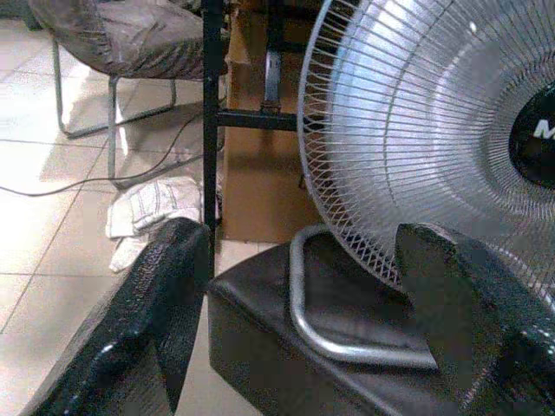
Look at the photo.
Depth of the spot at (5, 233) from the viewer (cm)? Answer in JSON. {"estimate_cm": 90.5}
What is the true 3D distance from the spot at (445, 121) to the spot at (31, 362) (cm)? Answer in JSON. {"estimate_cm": 84.3}
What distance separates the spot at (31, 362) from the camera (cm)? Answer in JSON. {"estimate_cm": 69.9}
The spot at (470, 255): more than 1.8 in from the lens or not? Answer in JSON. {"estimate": true}
